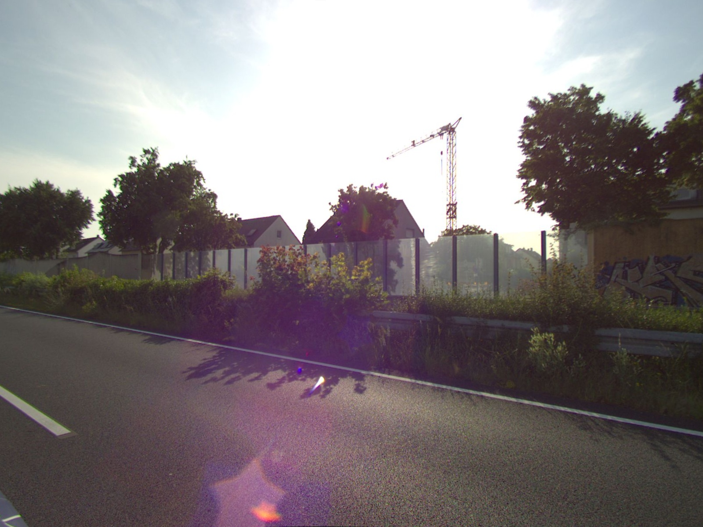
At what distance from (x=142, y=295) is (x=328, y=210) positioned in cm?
1708

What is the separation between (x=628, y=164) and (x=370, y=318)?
17361 millimetres

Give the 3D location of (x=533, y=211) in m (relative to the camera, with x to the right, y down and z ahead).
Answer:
(8.65, -2.40, 21.57)

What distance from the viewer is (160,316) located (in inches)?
472

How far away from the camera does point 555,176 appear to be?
19103mm

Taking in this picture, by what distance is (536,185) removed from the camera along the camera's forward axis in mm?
21702

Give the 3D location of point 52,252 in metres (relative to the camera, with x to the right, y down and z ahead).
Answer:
(-47.85, -1.74, 67.06)

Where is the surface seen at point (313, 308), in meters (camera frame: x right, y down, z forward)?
(-0.77, 0.88, 8.75)

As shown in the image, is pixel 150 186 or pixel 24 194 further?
pixel 24 194

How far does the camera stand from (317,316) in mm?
8674

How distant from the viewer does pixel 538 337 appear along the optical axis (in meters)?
6.28

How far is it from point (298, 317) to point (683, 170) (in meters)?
16.5

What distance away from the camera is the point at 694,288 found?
601 inches

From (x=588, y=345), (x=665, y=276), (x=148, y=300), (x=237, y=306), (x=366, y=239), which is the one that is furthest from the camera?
(x=366, y=239)

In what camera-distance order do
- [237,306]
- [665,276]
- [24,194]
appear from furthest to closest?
[24,194], [665,276], [237,306]

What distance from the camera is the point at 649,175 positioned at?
776 inches

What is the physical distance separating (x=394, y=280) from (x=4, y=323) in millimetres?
32608

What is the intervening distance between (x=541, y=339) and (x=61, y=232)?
7939 centimetres

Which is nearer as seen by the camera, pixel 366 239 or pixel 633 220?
pixel 633 220

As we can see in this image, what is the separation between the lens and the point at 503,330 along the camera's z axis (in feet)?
21.5

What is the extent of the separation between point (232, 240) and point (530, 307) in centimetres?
3601

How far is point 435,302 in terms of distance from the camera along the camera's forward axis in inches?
292
